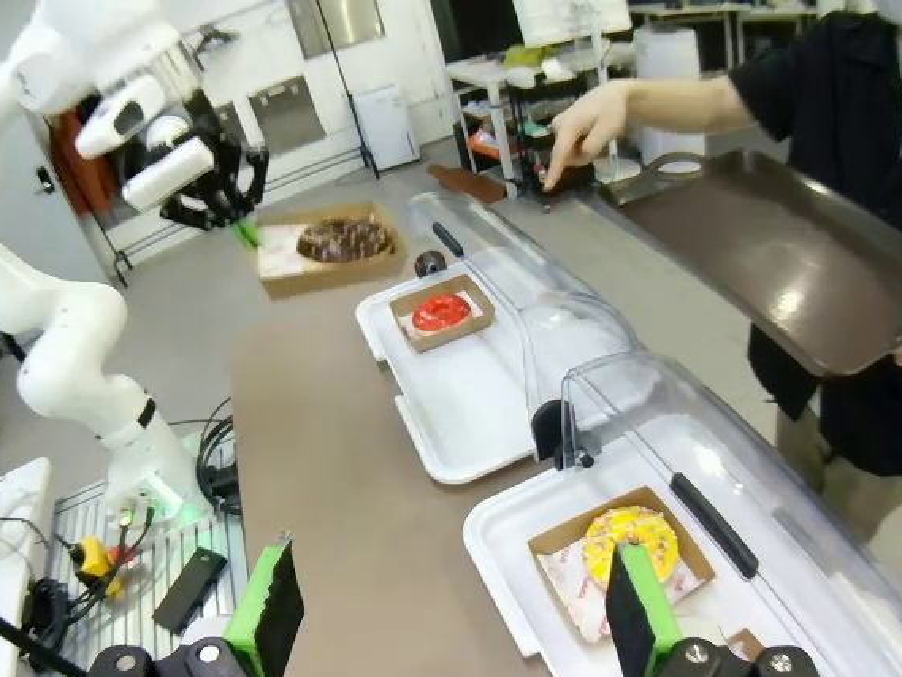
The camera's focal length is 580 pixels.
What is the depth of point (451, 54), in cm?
356.7
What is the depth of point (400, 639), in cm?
54.7
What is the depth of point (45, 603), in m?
0.804
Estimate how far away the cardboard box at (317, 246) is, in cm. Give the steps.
Physical size ~ 14.1 cm
Opposite edges: (256, 258), (399, 230)
Size in pixels = sqrt((399 - 256)**2 + (258 - 230)**2) = 146 px
Depth = focal length * physical size / size in pixels = 580 * 14.1 / 146 = 56.0 cm
